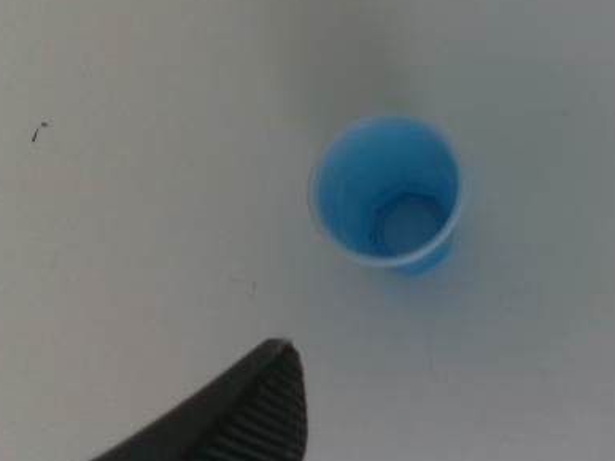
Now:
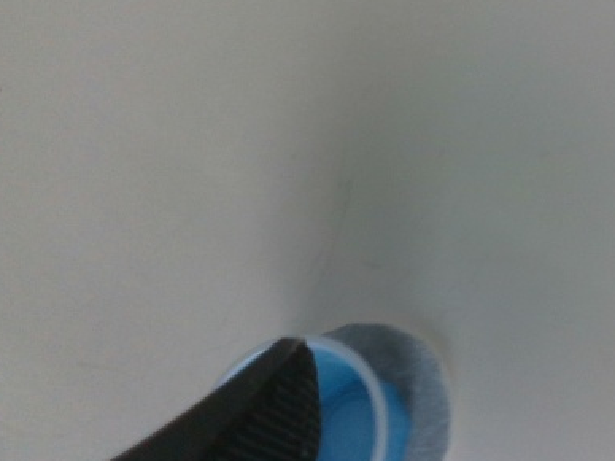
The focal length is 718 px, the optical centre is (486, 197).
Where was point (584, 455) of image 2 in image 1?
out of view
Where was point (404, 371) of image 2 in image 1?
out of view
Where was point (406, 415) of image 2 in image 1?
out of view
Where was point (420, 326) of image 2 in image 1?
out of view
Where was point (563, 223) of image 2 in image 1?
[43, 423]
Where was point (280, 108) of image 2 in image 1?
out of view
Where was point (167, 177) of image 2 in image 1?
out of view
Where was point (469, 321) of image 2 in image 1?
out of view
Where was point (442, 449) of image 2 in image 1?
out of view
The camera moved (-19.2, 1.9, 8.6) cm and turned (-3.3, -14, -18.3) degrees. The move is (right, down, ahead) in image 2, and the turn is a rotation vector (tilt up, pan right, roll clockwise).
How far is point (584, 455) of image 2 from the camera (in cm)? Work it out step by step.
In image 1: out of view, so can't triangulate
Estimated depth ≈ 31.2 cm
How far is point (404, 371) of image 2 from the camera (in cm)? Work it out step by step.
In image 1: out of view, so can't triangulate
Estimated depth ≈ 33.0 cm
